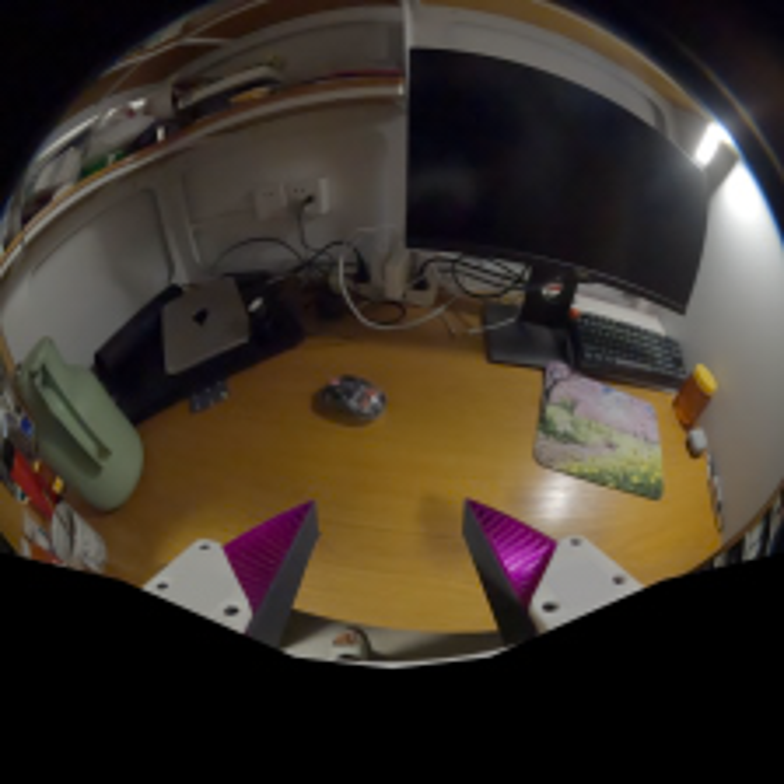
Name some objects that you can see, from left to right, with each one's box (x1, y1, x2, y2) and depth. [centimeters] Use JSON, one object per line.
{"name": "white power outlet", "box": [256, 182, 287, 220], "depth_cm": 55.0}
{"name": "white power outlet", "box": [287, 178, 329, 214], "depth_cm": 53.8}
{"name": "computer mouse", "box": [315, 374, 385, 424], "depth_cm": 41.7}
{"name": "floral mouse pad", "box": [536, 364, 665, 500], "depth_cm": 40.8}
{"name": "black keyboard", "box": [570, 315, 686, 388], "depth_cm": 46.5}

